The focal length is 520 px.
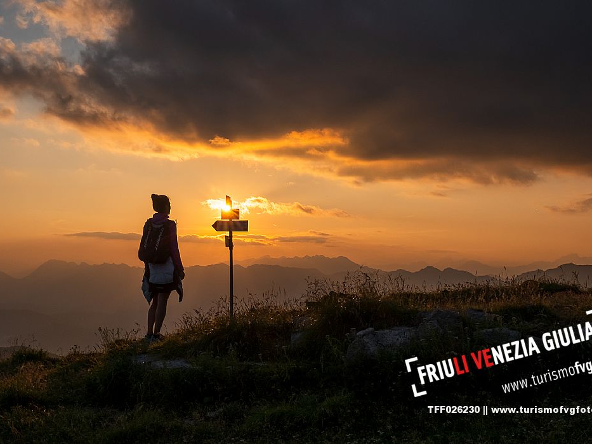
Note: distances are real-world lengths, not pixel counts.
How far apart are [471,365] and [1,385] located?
7043mm

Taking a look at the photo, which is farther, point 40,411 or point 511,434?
point 40,411

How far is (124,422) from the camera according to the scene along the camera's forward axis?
6.58 m

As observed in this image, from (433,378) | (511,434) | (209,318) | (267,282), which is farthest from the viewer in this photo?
(267,282)

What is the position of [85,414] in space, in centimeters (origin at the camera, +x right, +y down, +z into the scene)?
(-284, 261, 705)

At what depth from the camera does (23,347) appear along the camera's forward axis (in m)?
12.0

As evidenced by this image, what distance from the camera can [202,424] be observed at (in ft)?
21.3

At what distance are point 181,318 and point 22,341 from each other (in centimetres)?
410

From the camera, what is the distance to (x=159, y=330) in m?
11.2

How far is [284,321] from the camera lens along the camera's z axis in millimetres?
10272

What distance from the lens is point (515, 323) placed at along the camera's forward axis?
27.3 ft

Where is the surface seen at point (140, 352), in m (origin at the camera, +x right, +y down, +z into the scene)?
(-2.97, 2.49, 9.97)

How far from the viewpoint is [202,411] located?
278 inches

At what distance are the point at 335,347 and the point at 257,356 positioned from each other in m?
1.70

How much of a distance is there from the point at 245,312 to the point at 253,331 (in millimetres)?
1209

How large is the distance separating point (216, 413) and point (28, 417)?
2558mm

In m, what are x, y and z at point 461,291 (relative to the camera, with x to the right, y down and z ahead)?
(4.45, 1.87, 14.07)

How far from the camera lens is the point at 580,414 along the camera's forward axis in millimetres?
6143

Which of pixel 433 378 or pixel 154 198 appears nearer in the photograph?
pixel 433 378

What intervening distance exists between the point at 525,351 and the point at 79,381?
22.9ft

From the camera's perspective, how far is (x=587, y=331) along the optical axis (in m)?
7.68

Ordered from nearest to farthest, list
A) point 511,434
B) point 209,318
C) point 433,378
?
point 511,434
point 433,378
point 209,318

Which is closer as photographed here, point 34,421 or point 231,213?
point 34,421
